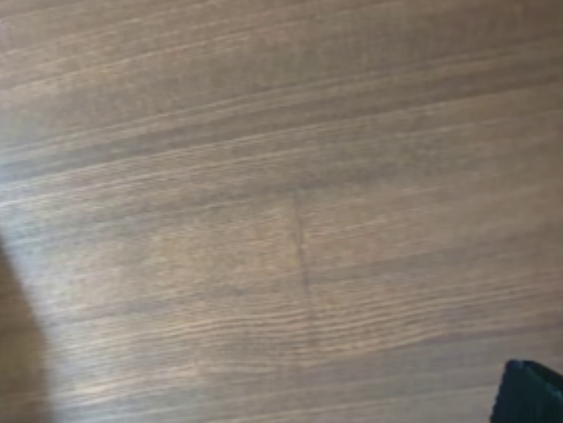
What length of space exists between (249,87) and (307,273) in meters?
0.126

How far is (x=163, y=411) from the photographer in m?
0.411

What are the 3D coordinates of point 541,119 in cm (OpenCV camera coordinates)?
(15.8, -5.8, 42.3)

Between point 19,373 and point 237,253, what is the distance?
0.163m

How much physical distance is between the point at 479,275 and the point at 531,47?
0.147m

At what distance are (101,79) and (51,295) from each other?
0.488ft

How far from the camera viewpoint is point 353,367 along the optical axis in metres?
0.413

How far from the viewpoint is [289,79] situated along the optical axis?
42.6cm

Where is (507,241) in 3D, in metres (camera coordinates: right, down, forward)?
(0.133, 0.017, 0.418)

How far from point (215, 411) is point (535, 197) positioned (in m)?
0.235

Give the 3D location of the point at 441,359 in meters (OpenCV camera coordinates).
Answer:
(0.092, 0.087, 0.413)

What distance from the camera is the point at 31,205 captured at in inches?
16.54

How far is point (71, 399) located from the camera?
0.411m

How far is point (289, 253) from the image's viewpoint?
418mm

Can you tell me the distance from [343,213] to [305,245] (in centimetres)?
3.1

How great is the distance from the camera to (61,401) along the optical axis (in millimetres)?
411

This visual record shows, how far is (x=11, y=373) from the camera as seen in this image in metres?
0.412

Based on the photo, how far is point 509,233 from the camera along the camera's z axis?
419 mm
